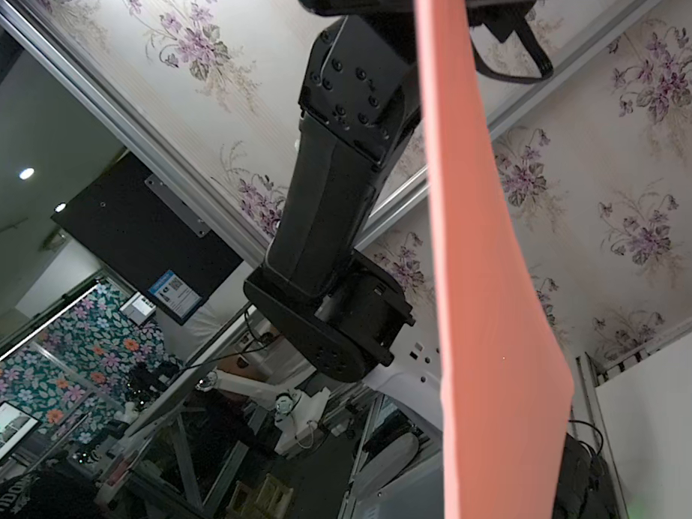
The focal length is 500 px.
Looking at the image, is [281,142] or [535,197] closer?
[535,197]

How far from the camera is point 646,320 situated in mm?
724

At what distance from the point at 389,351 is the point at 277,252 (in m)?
0.13

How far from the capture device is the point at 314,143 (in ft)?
1.13

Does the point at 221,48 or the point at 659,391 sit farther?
the point at 221,48

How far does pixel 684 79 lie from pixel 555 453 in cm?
66.5

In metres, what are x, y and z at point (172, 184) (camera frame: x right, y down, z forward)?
(-0.224, -0.092, 0.798)

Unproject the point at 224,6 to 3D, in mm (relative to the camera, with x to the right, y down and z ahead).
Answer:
(-134, -285, 712)

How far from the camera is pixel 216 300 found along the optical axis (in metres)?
1.00

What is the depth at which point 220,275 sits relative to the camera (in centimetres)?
97.9

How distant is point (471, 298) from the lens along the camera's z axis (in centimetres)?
8.9

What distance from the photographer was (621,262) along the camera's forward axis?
0.70m

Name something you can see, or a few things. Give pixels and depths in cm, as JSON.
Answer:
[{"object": "sheet", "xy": [486, 334], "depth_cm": 9.4}]

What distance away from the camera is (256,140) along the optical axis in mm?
772

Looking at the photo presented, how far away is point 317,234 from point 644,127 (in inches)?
19.97

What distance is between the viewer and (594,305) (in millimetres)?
742

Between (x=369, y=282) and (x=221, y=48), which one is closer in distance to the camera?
(x=369, y=282)

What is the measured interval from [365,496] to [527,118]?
71.2 centimetres
